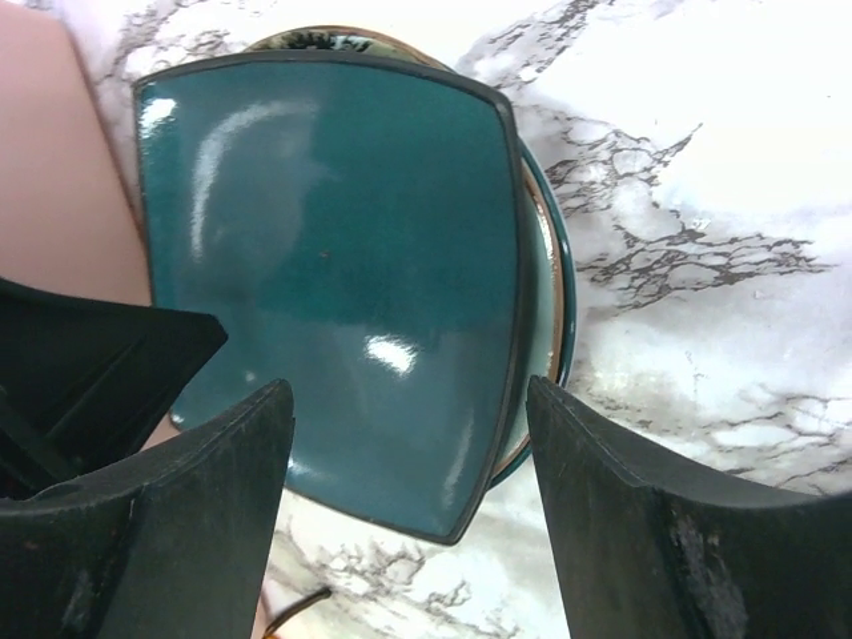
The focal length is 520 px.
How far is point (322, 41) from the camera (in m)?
0.182
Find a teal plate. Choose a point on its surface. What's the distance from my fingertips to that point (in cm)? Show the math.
Where the fingertips would meet: at (408, 391), depth ~ 14.9 cm
Teal plate: at (336, 207), depth ~ 19.8 cm
Forward = object depth - fingertip depth = 19.8 - 14.9 = 4.9 cm
Right of the fingertips ~ -2.9 cm
Down from the fingertips ~ -6.3 cm
Straight-line distance = sqrt(forward**2 + right**2 + down**2) = sqrt(4.9**2 + (-2.9)**2 + (-6.3)**2) = 8.5 cm
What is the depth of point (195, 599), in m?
0.085
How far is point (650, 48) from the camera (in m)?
0.166
